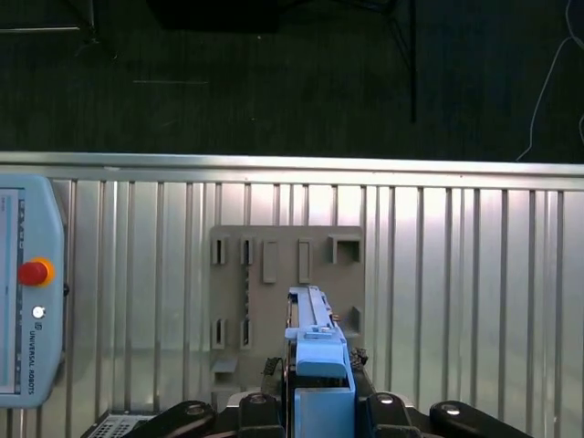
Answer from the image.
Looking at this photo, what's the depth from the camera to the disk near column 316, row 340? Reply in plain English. Depth: 14.5 centimeters.
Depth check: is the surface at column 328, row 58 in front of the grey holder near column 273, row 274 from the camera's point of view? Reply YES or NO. NO.
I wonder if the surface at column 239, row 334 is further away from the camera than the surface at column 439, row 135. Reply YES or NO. NO.
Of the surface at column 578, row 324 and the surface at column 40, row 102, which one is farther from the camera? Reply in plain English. The surface at column 40, row 102 is further.
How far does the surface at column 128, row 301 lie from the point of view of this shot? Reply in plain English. About 48.9 centimeters.
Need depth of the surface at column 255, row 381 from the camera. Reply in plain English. 48.5 centimeters or so.
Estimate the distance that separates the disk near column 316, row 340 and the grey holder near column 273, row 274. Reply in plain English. Just about 33.4 centimeters.
